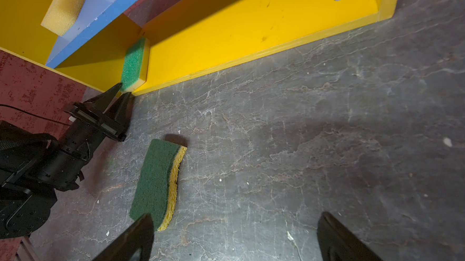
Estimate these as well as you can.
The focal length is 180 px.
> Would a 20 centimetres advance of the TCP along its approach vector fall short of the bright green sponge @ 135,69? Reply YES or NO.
YES
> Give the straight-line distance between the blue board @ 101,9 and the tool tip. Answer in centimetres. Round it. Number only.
26
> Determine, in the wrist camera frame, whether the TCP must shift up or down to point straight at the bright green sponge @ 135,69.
up
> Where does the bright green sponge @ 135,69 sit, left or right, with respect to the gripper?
left
